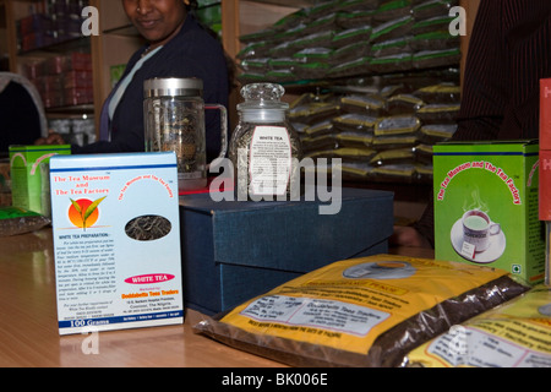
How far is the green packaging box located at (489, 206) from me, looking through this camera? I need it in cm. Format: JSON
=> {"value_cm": 101.5}
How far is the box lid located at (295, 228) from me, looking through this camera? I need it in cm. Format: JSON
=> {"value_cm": 103.3}
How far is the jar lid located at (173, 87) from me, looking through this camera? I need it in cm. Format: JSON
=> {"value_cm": 114.3}
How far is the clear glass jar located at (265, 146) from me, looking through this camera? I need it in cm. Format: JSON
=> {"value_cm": 105.4}
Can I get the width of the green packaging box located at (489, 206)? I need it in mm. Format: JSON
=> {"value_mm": 120}
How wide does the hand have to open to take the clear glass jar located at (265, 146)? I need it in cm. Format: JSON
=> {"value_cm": 8.0}
